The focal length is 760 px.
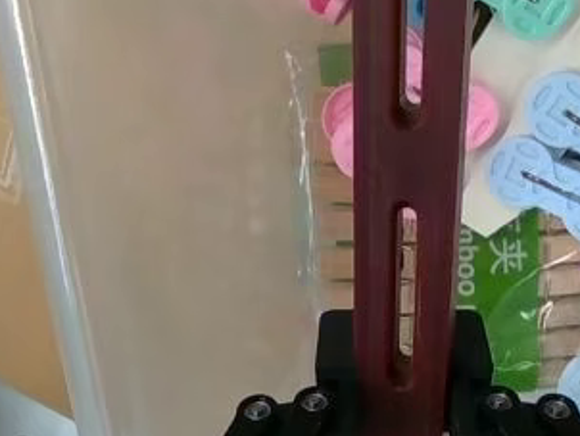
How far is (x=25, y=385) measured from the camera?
517 millimetres

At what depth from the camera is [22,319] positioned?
1.654 ft

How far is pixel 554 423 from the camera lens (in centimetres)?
14.4

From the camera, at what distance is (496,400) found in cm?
15.0

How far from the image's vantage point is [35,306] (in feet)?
1.635

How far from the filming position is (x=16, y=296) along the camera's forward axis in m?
0.501

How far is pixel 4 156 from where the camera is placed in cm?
47.5

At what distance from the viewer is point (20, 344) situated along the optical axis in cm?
51.0
